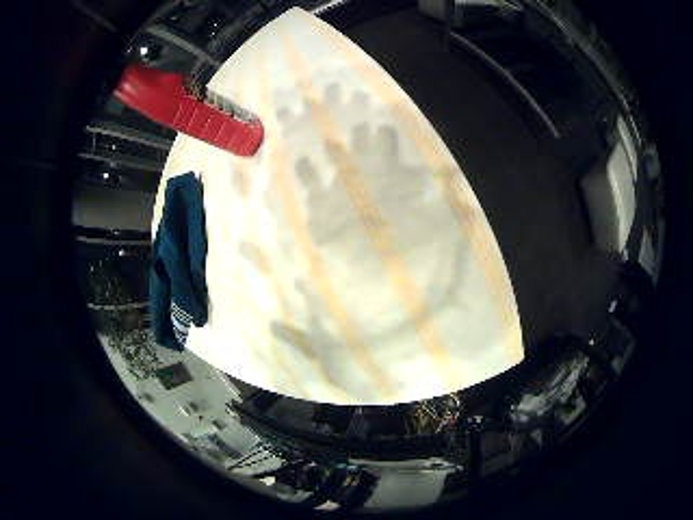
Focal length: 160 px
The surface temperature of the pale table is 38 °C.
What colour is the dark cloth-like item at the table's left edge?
Dark blue.

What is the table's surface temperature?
The table's surface temperature is 38 °C.

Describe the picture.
A fisheye view shows a brightly lit pale table with yellowish stripes, a red ridged object reaching over its upper left edge, a dark blue cloth-like item at its left edge, and a dark, cluttered room around it.

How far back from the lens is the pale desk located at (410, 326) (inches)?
4.5

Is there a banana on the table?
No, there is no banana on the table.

